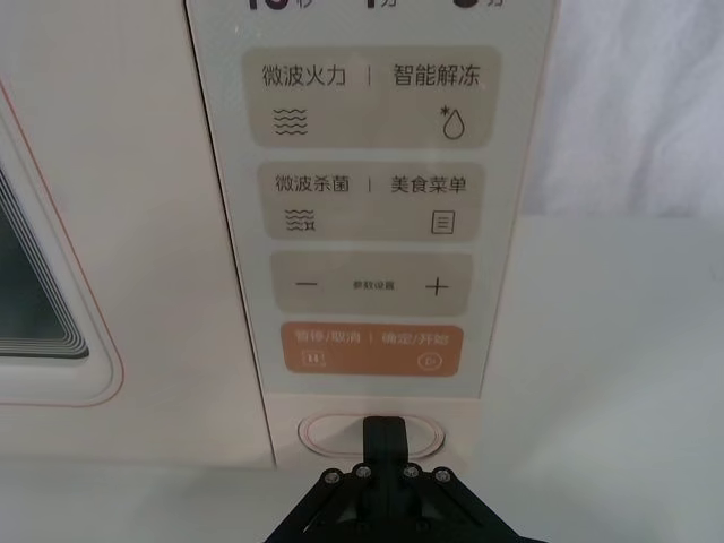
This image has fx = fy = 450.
Q1. Tell me the distance between the camera and the point at (239, 301). Tell me briefly.
A1. 14.0 cm, roughly.

Q2. Tell me the distance between the camera and the point at (49, 404). Tell me briefly.
A2. 17.6 cm, roughly.

Q3. Tell me the distance between the camera and the point at (251, 345). Tell me briefly.
A3. 15.1 cm, roughly.

Q4. Tell me the distance between the camera and the orange key near (372, 350). Tell me briefly.
A4. 14.7 cm, roughly.

Q5. Tell me the distance between the camera and the pill-shaped button near (329, 432). Tell me briefly.
A5. 17.4 cm, roughly.

Q6. Tell me the distance between the camera and the point at (59, 248). Tell me briefly.
A6. 13.5 cm, roughly.

Q7. What's the distance between the orange key near (372, 350) and the point at (59, 248)? Tell me briefly.
A7. About 10.2 cm.

Q8. Looking at this photo, what's the depth of the point at (579, 130)? Answer in a sentence.
A8. The camera is 45.4 cm from the point at (579, 130).

